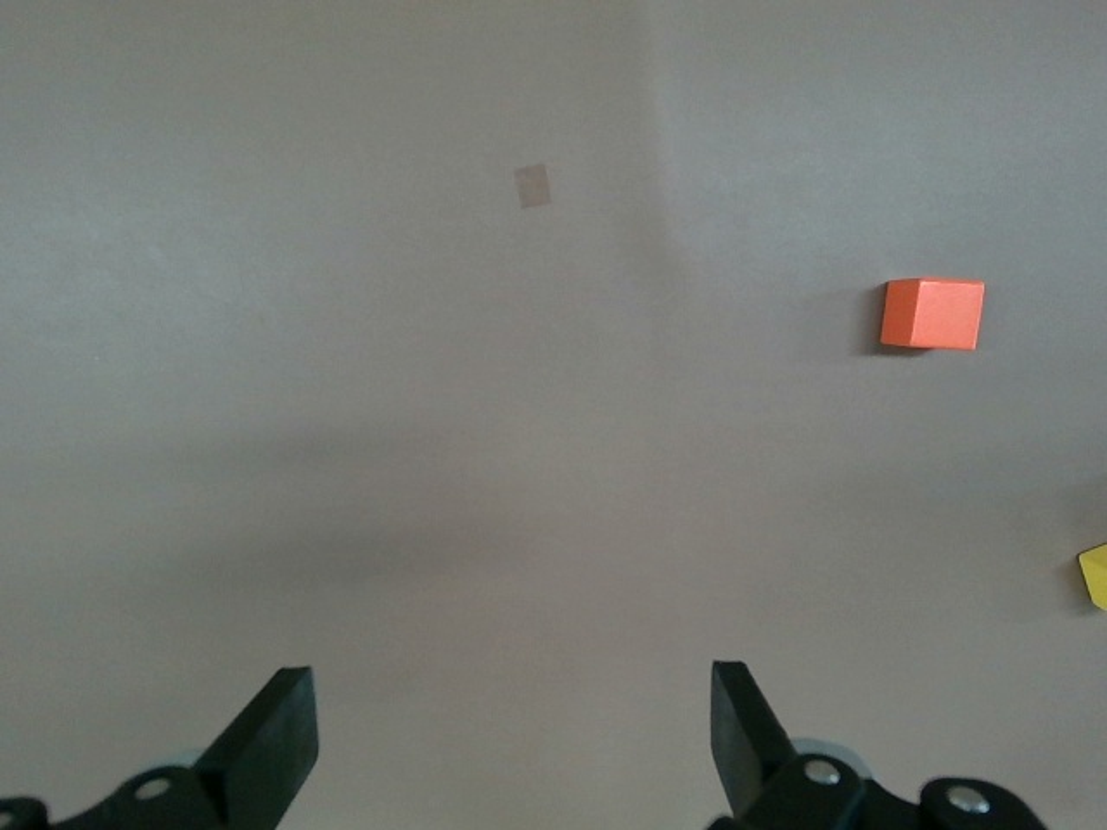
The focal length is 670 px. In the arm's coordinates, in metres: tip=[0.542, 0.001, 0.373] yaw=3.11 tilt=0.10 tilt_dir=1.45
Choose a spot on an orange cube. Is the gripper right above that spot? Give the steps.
Orange cube: at (933, 315)
Where the gripper would land: (550, 413)
Error right in the image ≈ 0.276 m
Error up in the image ≈ 0.073 m
Image right, in the arm's axes = (cos(yaw), sin(yaw)) = (cos(3.11), sin(3.11)) = (-1.000, 0.032)
Image up, in the arm's axes = (-sin(yaw), cos(yaw)) = (-0.032, -1.000)
Move = error right * image right + error up * image up = 0.276 * (-1.000, 0.032) + 0.073 * (-0.032, -1.000) = (-0.278, -0.064) m
Goal = tip + move = (0.542, 0.001) + (-0.278, -0.064) = (0.264, -0.063) m
Length of the move = sqrt((-0.278)^2 + (-0.064)^2) = 0.285 m
Lined up (within 0.02 m)? 0.285 >= 0.02, so no
